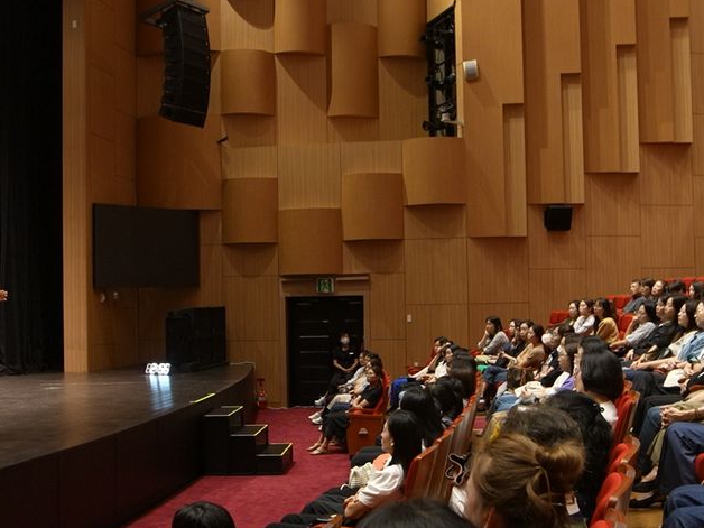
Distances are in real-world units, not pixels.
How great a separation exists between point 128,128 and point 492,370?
5634 mm

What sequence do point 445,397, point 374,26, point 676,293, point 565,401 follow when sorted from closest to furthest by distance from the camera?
point 565,401 → point 445,397 → point 676,293 → point 374,26

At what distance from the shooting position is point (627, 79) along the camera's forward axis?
10.5 meters

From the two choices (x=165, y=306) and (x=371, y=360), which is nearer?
(x=371, y=360)

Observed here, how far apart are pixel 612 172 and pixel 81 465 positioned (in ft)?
25.4

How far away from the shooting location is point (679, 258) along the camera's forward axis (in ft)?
34.6

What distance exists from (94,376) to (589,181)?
611 cm

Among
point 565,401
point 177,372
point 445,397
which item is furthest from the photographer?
point 177,372

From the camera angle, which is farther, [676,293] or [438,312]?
[438,312]

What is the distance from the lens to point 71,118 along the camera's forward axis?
9596 mm

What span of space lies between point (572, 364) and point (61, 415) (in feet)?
11.0

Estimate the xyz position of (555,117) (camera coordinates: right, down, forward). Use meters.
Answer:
(2.44, -1.76, 10.41)

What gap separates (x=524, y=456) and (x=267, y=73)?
10.0 metres

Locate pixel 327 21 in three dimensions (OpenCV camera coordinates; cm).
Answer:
(-31, -312, 1132)

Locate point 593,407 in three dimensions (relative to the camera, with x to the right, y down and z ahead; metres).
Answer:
(0.82, 0.49, 2.95)

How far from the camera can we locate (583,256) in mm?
10475

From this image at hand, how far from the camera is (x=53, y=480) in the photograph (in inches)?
172

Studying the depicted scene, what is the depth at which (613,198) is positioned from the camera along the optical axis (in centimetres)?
1053

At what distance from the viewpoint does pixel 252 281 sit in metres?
11.0

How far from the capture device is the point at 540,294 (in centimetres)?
1047

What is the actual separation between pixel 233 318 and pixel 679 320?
640cm

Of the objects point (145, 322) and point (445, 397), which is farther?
point (145, 322)

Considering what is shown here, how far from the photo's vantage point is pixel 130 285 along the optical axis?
10027 millimetres
